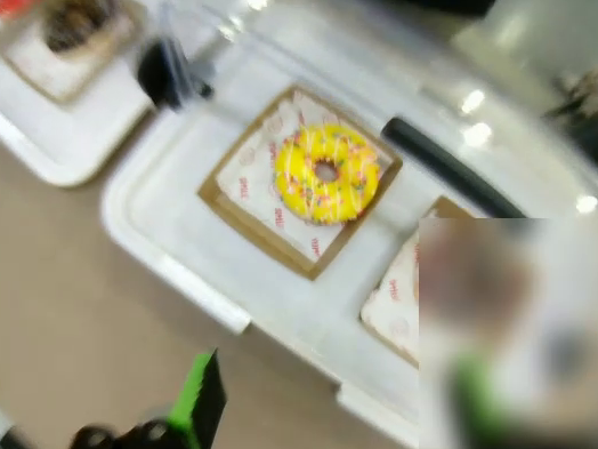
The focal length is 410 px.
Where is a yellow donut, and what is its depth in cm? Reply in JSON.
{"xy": [320, 201], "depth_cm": 35.5}
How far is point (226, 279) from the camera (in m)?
0.369
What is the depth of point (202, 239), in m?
0.371
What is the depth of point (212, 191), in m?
0.364
